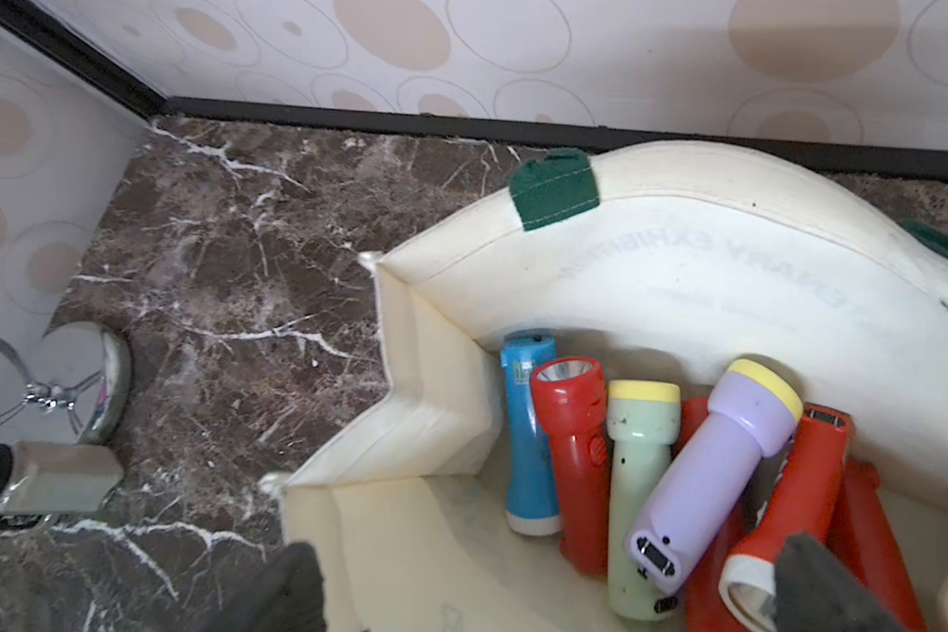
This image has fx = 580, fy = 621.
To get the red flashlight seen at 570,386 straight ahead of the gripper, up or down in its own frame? down
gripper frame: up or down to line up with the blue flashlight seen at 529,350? down
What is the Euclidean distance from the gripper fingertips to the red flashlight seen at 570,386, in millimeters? around 243 millimeters
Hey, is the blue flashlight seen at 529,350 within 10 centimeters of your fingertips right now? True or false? false
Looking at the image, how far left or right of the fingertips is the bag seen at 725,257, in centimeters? right by 8.3 centimeters
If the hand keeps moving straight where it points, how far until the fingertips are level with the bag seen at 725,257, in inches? around 7.2 inches
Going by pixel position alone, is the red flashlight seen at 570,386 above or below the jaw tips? above
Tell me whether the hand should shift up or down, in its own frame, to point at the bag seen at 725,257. down
